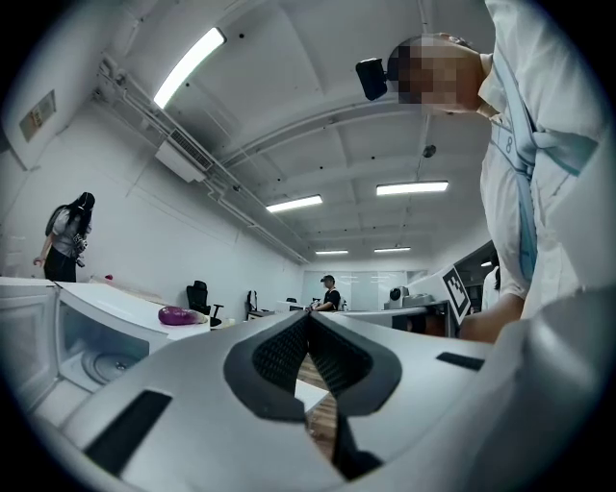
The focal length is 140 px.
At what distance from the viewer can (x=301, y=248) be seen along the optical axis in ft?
20.81

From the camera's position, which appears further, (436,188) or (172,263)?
(172,263)

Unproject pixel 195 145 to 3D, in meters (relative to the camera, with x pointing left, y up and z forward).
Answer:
(1.760, 1.546, 1.681)

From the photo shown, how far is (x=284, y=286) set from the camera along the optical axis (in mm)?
5387

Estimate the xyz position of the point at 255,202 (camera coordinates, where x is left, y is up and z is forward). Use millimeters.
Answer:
(1435, 1138, 3757)

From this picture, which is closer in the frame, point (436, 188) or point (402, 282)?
point (436, 188)

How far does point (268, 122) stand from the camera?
1.74 m

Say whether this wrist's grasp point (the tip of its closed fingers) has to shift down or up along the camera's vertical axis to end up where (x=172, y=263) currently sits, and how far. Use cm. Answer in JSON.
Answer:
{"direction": "down", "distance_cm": 31.5}

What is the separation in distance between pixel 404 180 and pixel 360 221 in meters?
2.11

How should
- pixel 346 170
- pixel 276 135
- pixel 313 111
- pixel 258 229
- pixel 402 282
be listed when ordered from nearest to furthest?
pixel 313 111, pixel 276 135, pixel 346 170, pixel 258 229, pixel 402 282

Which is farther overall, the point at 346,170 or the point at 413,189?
the point at 346,170

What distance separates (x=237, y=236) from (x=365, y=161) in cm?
346.1

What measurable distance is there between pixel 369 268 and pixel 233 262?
480.2 cm

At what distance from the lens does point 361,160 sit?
8.214ft

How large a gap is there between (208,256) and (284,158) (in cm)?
262.3

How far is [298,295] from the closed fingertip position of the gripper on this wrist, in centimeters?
645.4

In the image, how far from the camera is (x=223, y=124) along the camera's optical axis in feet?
5.66

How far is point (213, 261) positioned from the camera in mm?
2928

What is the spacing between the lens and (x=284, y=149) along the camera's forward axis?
240.4 centimetres

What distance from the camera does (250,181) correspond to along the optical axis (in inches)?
127.66

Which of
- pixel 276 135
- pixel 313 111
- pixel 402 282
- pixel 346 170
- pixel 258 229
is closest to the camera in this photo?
pixel 313 111

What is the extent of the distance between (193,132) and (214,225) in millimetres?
1970

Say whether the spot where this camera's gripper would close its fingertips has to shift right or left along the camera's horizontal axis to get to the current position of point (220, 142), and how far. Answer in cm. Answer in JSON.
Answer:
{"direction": "left", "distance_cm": 159.0}

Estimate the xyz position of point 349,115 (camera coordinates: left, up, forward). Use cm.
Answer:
(-59.8, 185.1, 165.2)

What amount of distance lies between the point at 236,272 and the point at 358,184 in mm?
3698

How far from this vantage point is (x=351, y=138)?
209.0 centimetres

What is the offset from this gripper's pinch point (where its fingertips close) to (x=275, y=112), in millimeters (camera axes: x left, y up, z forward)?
(463, 1893, 1493)
